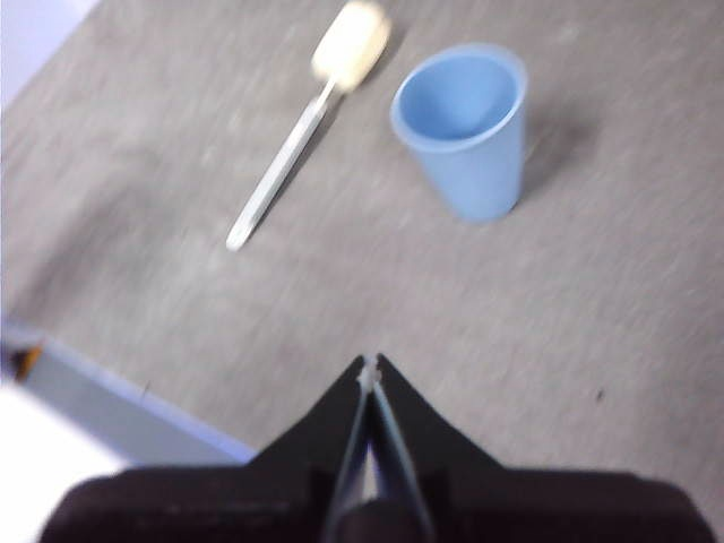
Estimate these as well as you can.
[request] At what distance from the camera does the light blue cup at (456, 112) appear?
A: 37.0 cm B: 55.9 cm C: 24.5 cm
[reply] A: 37.0 cm
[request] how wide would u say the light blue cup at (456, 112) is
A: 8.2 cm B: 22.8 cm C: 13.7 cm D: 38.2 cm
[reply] A: 8.2 cm
